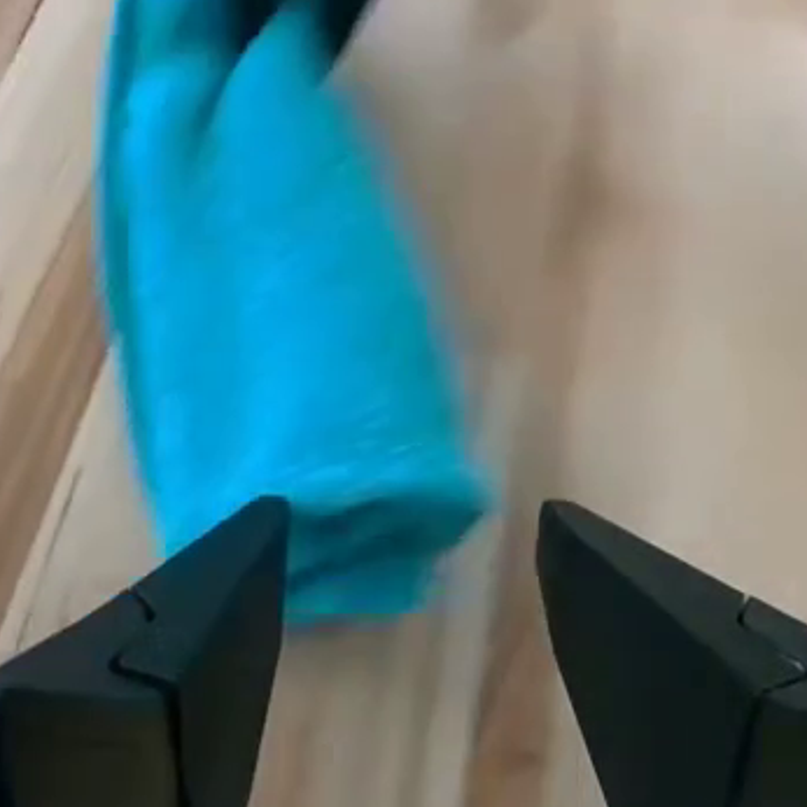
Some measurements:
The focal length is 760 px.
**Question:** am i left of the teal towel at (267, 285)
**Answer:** No

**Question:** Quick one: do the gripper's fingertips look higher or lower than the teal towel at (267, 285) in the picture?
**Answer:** Lower

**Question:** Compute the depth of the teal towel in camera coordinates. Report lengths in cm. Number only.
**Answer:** 13.6

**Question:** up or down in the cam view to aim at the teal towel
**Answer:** up

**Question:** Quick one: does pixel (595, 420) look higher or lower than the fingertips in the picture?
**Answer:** Higher

